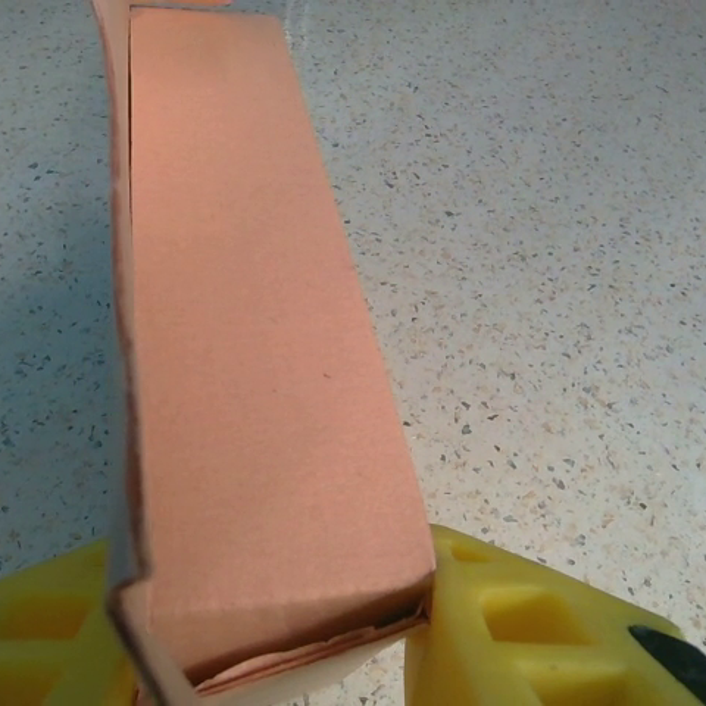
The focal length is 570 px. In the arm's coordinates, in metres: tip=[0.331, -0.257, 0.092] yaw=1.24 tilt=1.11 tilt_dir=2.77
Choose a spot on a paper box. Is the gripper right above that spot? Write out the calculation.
Paper box: pixel (261, 339)
Spot straight below the gripper: (282, 562)
Error right in the image ≈ -0.005 m
Error up in the image ≈ 0.027 m
Image right, in the arm's axes = (cos(yaw), sin(yaw)) = (cos(1.24), sin(1.24)) = (0.325, 0.946)
Image up, in the arm's axes = (-sin(yaw), cos(yaw)) = (-0.946, 0.325)
Move = error right × image right + error up × image up = -0.005 × (0.325, 0.946) + 0.027 × (-0.946, 0.325) = (-0.027, 0.004) m
Goal = tip + move = (0.331, -0.257) + (-0.027, 0.004) = (0.304, -0.253) m
Length of the move = √((-0.027)² + 0.004²) = 0.027 m
Lined up (within 0.02 m)? 0.027 ≥ 0.02, so no
